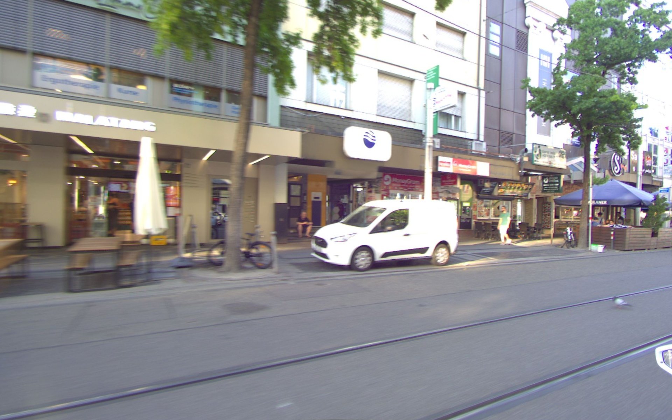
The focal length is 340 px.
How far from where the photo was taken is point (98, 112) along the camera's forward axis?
27.1 feet

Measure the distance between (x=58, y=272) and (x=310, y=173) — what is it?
1095 cm

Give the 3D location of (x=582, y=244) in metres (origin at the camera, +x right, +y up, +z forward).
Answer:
(11.16, -1.40, 15.74)

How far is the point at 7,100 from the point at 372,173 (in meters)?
11.8

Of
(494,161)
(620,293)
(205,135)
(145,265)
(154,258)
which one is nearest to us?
(620,293)

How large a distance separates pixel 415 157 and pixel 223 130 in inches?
281

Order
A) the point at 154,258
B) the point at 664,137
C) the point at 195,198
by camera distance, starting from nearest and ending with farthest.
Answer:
the point at 154,258 → the point at 195,198 → the point at 664,137

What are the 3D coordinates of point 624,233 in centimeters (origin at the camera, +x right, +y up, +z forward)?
(1302, -91, 1569)

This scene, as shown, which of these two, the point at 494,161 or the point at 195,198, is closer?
the point at 195,198

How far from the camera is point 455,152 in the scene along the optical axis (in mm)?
14262

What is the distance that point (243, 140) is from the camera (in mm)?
8090

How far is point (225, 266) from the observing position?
320 inches

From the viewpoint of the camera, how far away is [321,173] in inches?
663

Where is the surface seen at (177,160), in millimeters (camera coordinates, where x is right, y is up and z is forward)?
(-5618, 1741, 12054)

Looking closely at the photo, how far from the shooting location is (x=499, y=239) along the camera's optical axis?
1596 centimetres

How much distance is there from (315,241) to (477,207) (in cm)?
1257

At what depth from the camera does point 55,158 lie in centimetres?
984

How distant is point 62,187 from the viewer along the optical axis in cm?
1040

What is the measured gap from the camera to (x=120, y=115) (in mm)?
8476

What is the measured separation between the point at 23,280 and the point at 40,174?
4.70 meters

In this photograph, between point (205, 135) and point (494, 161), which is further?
point (494, 161)

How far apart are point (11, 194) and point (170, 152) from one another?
723 cm

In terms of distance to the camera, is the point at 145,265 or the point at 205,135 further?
the point at 205,135
